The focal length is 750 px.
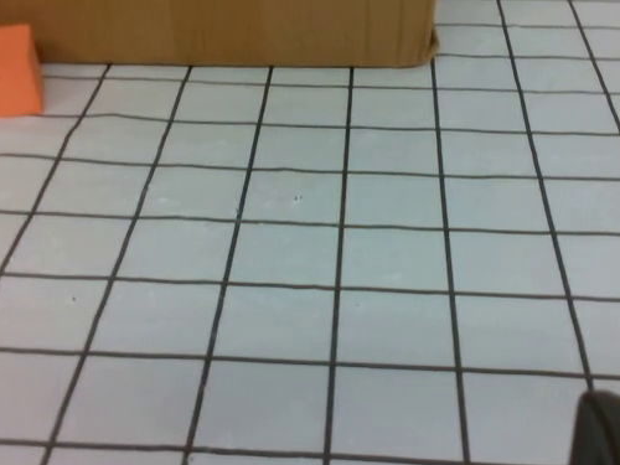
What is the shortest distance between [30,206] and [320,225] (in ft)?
0.448

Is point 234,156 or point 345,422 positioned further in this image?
point 234,156

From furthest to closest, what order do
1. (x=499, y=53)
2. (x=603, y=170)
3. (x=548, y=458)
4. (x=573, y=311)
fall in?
1. (x=499, y=53)
2. (x=603, y=170)
3. (x=573, y=311)
4. (x=548, y=458)

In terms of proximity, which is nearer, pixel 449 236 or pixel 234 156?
pixel 449 236

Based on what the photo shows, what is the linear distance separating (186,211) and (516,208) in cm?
15.7

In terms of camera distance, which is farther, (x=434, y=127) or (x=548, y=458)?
(x=434, y=127)

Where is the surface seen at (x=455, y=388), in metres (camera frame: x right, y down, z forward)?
(0.055, 0.059, 0.284)

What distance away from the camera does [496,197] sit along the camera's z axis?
0.363m

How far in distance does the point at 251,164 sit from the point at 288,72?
0.087 metres

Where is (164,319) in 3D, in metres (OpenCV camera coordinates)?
(-0.060, 0.036, 0.309)

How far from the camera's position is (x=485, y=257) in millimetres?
334

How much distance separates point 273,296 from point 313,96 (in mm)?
151

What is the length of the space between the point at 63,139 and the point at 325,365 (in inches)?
7.76

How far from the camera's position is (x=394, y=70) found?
444 millimetres

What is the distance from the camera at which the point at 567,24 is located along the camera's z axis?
1.580 feet

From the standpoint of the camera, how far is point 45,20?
1.407 ft

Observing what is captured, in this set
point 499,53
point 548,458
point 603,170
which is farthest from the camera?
point 499,53

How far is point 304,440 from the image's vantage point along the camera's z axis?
0.269 meters

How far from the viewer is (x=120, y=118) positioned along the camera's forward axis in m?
0.411

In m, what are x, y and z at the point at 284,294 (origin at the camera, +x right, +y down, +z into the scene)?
(-0.011, 0.026, 0.319)

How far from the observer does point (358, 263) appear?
1.088 feet

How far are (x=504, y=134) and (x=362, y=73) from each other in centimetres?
9.4

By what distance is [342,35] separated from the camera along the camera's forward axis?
42.8cm
